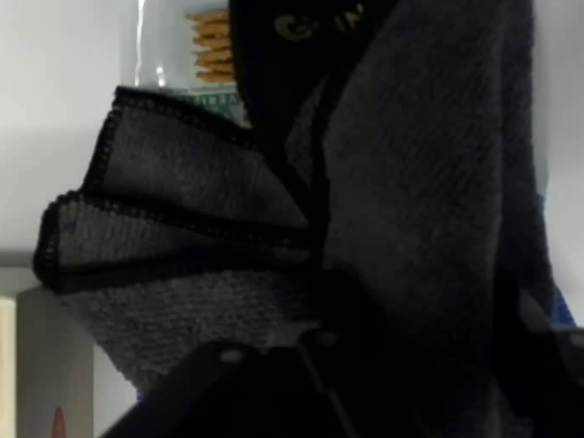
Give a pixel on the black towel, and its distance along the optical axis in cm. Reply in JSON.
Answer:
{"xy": [412, 136], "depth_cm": 15.0}

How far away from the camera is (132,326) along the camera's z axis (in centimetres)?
16.1

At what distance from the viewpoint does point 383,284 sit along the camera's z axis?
149 mm

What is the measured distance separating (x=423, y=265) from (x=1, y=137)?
14.9 cm

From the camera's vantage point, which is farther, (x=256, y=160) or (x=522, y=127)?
(x=256, y=160)

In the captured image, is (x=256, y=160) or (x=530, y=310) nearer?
(x=530, y=310)

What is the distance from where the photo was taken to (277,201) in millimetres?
187

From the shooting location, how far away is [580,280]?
21.6cm

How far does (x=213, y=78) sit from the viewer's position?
20.0 centimetres

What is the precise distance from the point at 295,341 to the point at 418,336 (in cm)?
3.4

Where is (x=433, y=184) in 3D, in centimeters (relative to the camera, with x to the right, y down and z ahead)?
(3.3, -0.8, 14.7)

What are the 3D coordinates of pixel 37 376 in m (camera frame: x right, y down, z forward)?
(-0.068, 0.042, 0.167)

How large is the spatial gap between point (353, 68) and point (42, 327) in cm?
10.8

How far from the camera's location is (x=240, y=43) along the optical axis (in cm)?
17.3

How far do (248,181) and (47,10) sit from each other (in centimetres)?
9.1

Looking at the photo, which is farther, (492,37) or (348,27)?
(348,27)

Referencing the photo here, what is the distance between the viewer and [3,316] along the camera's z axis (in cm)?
15.3

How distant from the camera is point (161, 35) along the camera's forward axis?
19.9 centimetres
